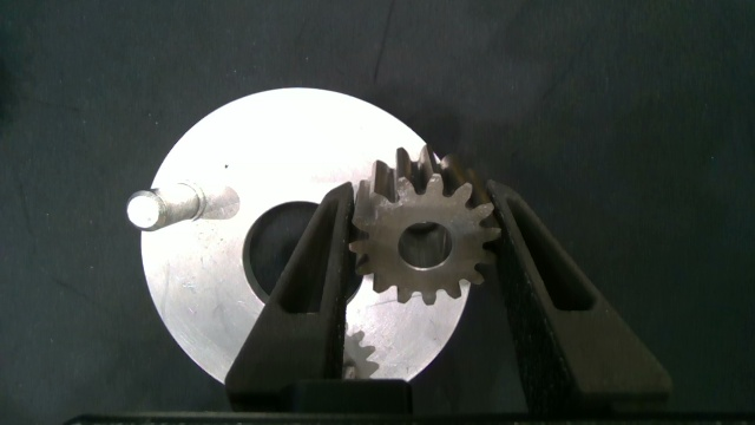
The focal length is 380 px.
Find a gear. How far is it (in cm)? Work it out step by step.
Pixel: (422, 236)
Endpoints: (354, 215), (498, 237)
Span in pixels = √((498 - 354)² + (237 - 215)²) = 146 px
True span ≈ 3.9 cm
Depth = focal length · true span / span in pixels = 380 · 3.9 / 146 = 10.2 cm
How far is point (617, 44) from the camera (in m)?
0.143
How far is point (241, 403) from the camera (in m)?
0.064
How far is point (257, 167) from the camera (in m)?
0.154
